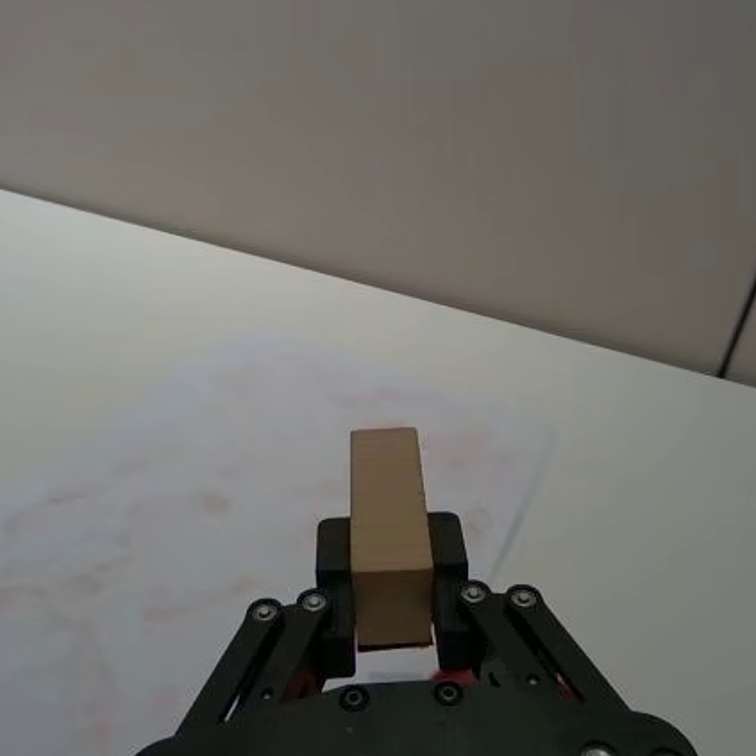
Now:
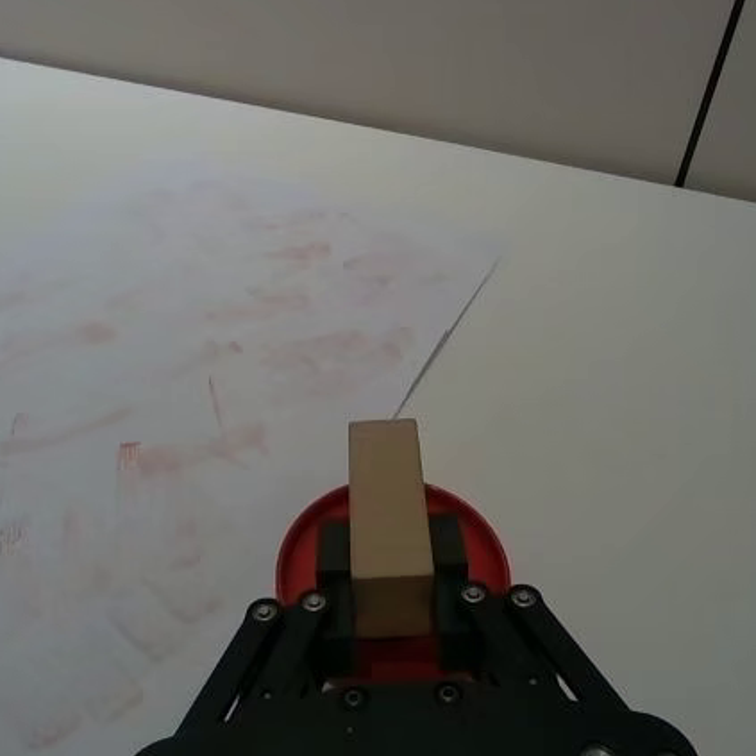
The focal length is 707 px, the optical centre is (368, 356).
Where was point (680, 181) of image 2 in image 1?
[723, 372]
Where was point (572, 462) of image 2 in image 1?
[661, 641]
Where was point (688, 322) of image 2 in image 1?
[745, 511]
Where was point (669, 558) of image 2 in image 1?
out of view
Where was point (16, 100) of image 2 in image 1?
[132, 262]
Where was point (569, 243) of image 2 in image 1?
[633, 429]
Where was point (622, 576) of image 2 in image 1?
[718, 753]
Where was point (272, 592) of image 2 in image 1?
hidden
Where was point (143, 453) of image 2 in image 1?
hidden
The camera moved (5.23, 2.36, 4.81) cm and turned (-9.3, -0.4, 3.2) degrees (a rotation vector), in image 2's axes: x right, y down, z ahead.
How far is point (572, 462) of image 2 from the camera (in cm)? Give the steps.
Same point in image 1: (661, 641)
Lens distortion: small
With the camera's turn undone = (661, 641) rotated by (9.3, 0.4, -3.2) degrees = (664, 500)
Parallax in x = 664 - 572 = 92 px
Pixels from centre = 664 - 368 = 296 px
Depth = (focal length · move right - pixels from centre · move ahead) / parallax = (707 · 5.23 - 296 · 4.81) / 92 = (3697.61 - 1423.76) / 92 = 2273.85 / 92 = 24.7 cm
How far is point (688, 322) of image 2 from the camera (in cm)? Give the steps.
Same point in image 1: (745, 511)
Lens distortion: small
With the camera's turn undone = (745, 511) rotated by (9.3, 0.4, -3.2) degrees = (749, 373)
Parallax in x = 749 - 688 = 61 px
Pixels from centre = 749 - 368 = 381 px
Depth = (focal length · move right - pixels from centre · move ahead) / parallax = (707 · 5.23 - 381 · 4.81) / 61 = (3697.61 - 1832.61) / 61 = 1865 / 61 = 30.6 cm
